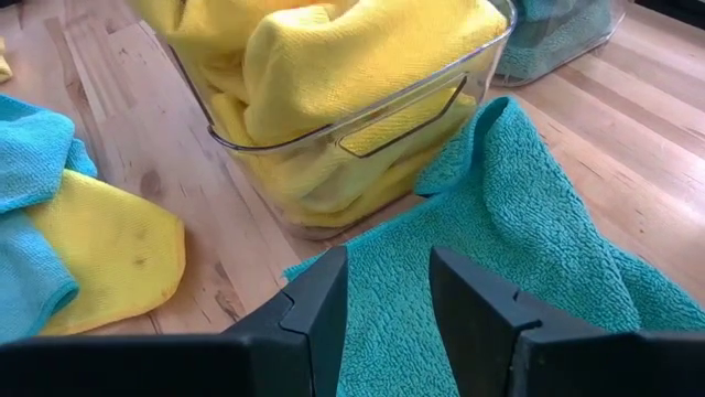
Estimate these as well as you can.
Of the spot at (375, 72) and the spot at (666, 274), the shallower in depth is the spot at (375, 72).
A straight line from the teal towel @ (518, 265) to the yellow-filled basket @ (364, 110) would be 12.7 cm long.
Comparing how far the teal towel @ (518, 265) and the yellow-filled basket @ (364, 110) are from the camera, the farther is the teal towel.
